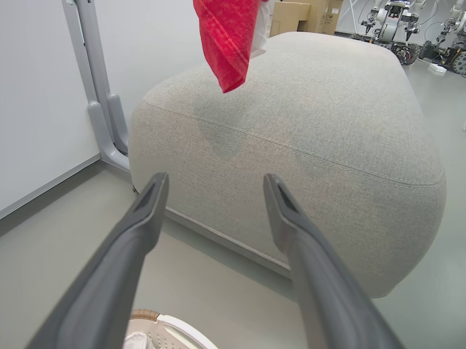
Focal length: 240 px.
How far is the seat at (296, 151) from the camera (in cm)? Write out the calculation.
Physical size ≈ 50.9 cm
Edges: (134, 111), (446, 189)
Size in the image = √((446 - 134)² + (189 - 111)²) = 322 px
Distance = focal length · physical size / size in the image = 240 · 50.9 / 322 = 37.9 cm
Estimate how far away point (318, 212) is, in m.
0.337
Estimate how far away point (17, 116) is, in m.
0.493
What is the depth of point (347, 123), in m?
0.357
